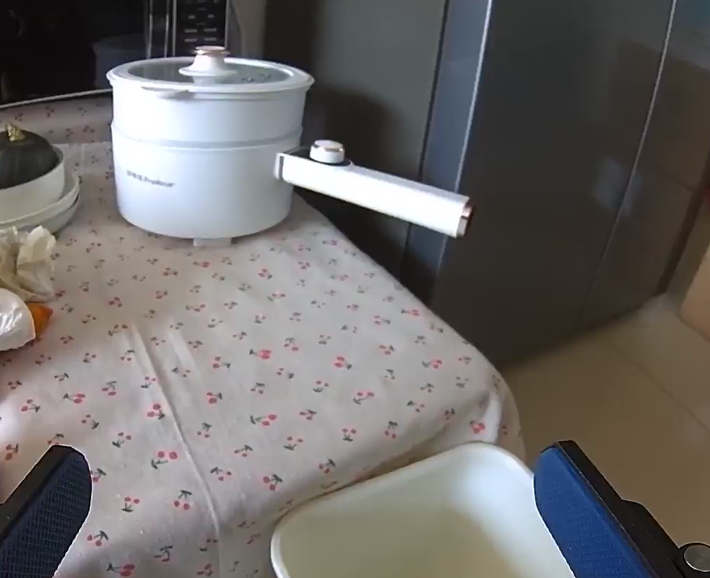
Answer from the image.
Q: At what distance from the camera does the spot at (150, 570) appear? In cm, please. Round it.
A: 24 cm
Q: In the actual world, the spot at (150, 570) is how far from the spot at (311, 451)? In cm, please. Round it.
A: 14 cm
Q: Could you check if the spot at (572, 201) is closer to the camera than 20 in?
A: no
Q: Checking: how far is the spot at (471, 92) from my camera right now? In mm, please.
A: 588 mm
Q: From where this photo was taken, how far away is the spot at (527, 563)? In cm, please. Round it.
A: 36 cm
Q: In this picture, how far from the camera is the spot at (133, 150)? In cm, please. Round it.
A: 49 cm
